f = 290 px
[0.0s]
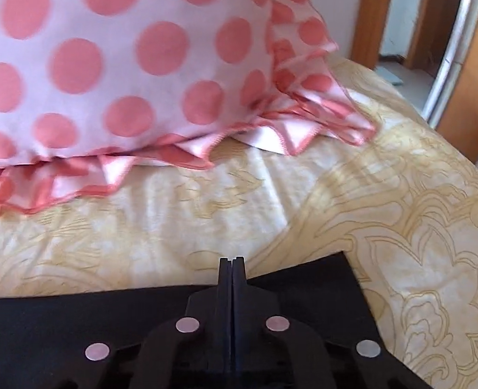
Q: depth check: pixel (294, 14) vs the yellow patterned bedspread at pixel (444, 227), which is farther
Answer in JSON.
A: {"result": "pixel (294, 14)"}
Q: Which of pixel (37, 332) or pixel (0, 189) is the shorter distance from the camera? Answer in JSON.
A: {"result": "pixel (37, 332)"}
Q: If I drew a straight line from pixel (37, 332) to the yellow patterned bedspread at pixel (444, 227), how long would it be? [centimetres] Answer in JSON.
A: {"result_cm": 22.1}
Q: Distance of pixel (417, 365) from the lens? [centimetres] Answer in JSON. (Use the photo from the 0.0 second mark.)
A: {"result_cm": 9.4}
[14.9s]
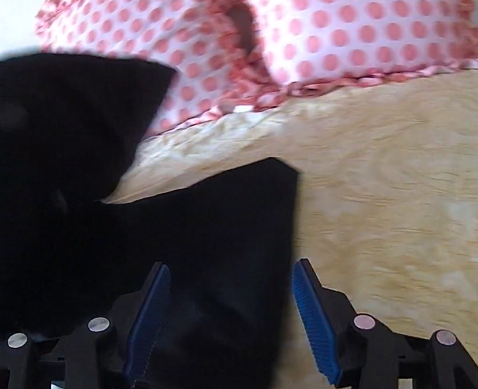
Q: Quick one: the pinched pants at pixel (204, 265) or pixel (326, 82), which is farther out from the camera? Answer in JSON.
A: {"result": "pixel (326, 82)"}
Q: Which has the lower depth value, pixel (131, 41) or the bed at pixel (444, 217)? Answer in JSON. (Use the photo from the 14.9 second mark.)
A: {"result": "bed at pixel (444, 217)"}
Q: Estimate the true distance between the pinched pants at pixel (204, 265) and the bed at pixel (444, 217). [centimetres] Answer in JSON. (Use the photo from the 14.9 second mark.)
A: {"result_cm": 16.9}
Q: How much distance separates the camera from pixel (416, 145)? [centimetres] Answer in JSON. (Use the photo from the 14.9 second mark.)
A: {"result_cm": 23.2}
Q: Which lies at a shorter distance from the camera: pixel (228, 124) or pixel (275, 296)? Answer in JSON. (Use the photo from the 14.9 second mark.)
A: {"result": "pixel (275, 296)"}
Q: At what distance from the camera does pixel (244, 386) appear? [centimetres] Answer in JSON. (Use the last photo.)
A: {"result_cm": 12.2}
